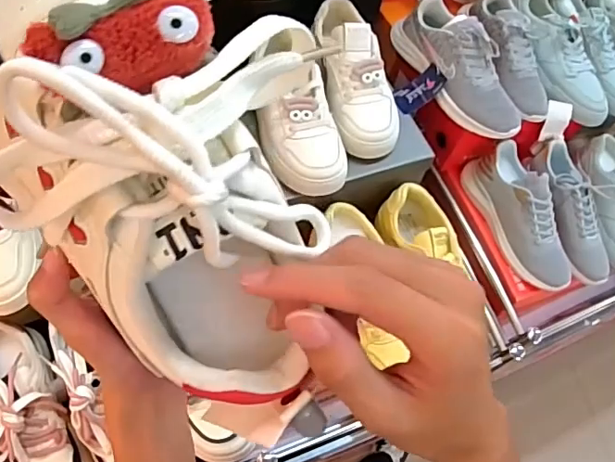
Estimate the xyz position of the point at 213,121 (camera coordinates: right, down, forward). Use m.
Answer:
(-0.028, -0.034, 0.172)

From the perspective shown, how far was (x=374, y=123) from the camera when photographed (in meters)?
0.71

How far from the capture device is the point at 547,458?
59.06 inches

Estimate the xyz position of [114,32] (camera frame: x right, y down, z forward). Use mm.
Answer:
(-58, -64, 163)

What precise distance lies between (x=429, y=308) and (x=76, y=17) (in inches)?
5.91

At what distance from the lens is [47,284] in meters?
0.24

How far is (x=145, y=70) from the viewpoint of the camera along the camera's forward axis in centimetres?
17.0

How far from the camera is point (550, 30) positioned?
32.87 inches

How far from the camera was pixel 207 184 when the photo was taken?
0.553 ft

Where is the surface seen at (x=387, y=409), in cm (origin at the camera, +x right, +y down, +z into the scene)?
(3.1, 6.7, 20.8)

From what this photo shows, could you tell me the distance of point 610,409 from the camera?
1.65 meters

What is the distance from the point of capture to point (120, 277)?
196mm

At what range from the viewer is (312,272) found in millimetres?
198
